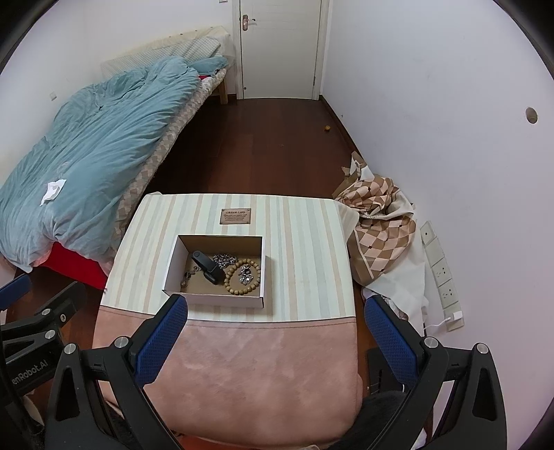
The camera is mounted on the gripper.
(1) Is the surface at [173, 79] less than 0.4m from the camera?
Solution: no
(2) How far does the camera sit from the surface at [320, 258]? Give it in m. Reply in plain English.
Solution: 0.458m or so.
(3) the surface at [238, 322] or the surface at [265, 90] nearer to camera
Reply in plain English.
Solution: Looks like the surface at [238, 322].
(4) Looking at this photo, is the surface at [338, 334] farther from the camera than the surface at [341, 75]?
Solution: no
